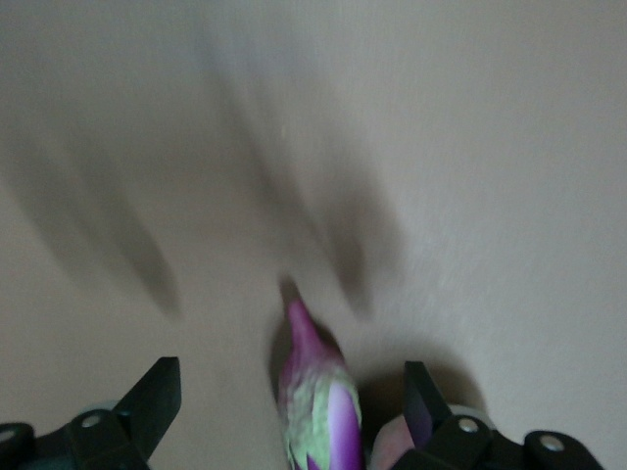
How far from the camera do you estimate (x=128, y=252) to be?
0.17 m

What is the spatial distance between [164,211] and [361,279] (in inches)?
3.73

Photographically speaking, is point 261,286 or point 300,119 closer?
point 300,119

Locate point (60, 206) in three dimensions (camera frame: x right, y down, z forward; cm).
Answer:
(-11.4, -1.5, 16.7)

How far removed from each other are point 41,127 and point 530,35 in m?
0.20

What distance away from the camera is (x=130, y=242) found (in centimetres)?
17.2

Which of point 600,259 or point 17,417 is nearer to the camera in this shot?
point 600,259

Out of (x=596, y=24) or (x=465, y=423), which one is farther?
(x=596, y=24)

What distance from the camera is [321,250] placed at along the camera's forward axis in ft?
0.57

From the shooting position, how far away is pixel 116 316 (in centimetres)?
18.3

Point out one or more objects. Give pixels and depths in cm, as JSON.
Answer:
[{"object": "eggplant", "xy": [318, 393], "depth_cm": 16.5}, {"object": "peach", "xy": [391, 446], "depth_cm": 17.1}]

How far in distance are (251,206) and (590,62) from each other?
151 mm

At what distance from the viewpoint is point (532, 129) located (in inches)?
6.26

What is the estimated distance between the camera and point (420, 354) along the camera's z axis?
0.19m

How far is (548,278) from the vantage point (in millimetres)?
178

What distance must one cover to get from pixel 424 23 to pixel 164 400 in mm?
173

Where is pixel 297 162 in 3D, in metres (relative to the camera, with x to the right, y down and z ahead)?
(-0.008, -0.033, 0.162)

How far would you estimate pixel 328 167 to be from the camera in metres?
0.16
